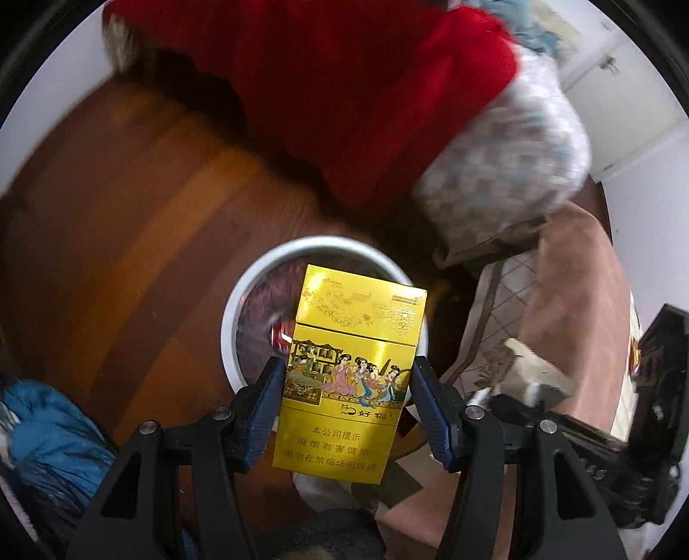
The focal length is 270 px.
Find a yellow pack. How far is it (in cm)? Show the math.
Position in the image: (348, 379)
Edges: (287, 365), (407, 391)
Span in pixels = √((407 - 287)² + (391 - 365)²) = 123 px
True span ≈ 5.0 cm
Depth = focal length · true span / span in pixels = 270 · 5.0 / 123 = 11.0 cm
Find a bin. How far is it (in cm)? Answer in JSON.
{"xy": [241, 297], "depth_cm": 27.0}
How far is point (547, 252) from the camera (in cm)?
35.8
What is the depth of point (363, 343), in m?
0.104
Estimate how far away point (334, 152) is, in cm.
47.3
